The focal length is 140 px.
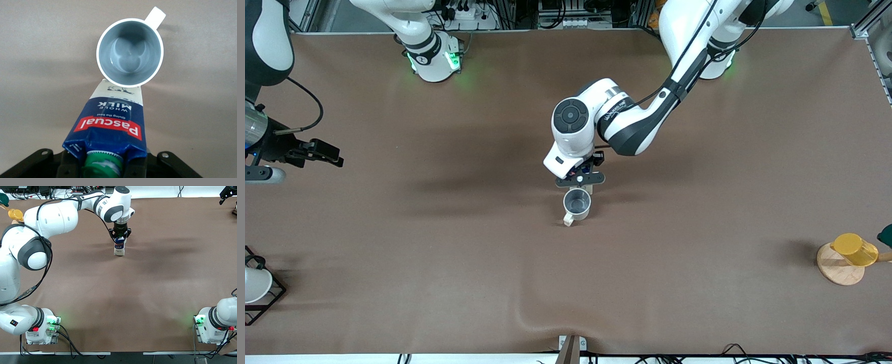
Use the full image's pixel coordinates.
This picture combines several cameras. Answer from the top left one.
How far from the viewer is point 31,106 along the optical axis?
1.019 feet

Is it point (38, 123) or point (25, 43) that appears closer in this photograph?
point (25, 43)

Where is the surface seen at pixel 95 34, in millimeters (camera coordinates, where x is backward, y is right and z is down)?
(-262, -45, -102)

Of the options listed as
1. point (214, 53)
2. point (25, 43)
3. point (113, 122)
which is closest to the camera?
point (113, 122)

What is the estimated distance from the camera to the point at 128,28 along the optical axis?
0.696 feet

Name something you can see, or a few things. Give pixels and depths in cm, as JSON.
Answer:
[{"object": "cream mug", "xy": [130, 51], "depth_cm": 26.4}, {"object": "milk carton", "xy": [111, 125], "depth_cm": 11.8}]

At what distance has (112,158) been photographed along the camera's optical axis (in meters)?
0.101

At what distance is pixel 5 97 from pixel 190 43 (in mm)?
391

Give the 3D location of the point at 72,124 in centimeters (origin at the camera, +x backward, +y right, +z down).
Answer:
(-31.3, -10.3, 7.3)

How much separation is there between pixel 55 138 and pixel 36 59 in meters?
0.179

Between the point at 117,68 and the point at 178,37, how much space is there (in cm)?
12.1

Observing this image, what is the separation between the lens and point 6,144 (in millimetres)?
343

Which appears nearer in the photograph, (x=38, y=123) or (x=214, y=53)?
(x=214, y=53)

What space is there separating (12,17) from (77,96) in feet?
0.619

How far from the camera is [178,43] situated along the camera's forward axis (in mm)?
254

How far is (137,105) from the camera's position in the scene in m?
0.159

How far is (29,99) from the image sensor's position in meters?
0.307

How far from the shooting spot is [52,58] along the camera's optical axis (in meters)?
0.280
